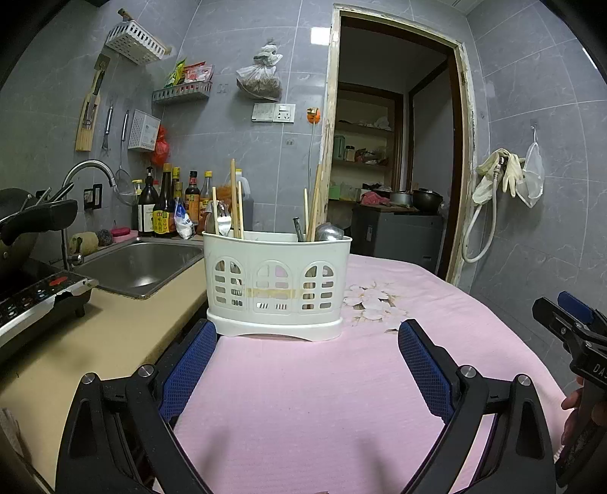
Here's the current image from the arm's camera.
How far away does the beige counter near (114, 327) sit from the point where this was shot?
In camera coordinates, the beige counter near (114, 327) has a depth of 8.8 inches.

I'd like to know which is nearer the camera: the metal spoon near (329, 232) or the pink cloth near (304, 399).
In the depth comparison of the metal spoon near (329, 232) and the pink cloth near (304, 399), the closer one is the pink cloth.

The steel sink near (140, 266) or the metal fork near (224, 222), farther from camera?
Given the steel sink near (140, 266) and the metal fork near (224, 222), the farther one from the lens is the steel sink.

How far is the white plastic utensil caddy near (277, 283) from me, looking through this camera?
The distance from the camera to the white plastic utensil caddy near (277, 283) is 10.3 inches.

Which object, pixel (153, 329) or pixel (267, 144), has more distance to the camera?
Between pixel (153, 329) and pixel (267, 144), the more distant from the lens is pixel (267, 144).

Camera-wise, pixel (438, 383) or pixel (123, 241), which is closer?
Pixel (438, 383) and pixel (123, 241) differ in depth, and the closer of them is pixel (438, 383).

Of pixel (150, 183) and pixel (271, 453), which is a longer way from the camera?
Between pixel (150, 183) and pixel (271, 453), the one lying at greater depth is pixel (150, 183).

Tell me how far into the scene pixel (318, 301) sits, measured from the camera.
In camera coordinates, pixel (318, 301) has a depth of 10.9 inches.

